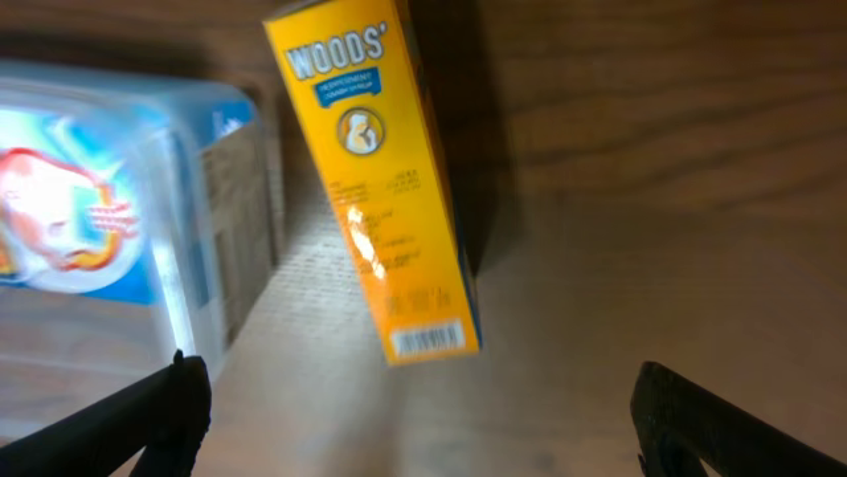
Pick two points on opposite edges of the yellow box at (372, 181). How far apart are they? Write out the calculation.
Physical size: about 4.2 cm
Opposite edges: (328, 192), (442, 164)
Size in pixels = sqrt((442 - 328)^2 + (192 - 164)^2) = 117 px
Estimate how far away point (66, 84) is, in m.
0.20
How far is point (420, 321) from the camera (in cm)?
17.6
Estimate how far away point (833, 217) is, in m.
0.20
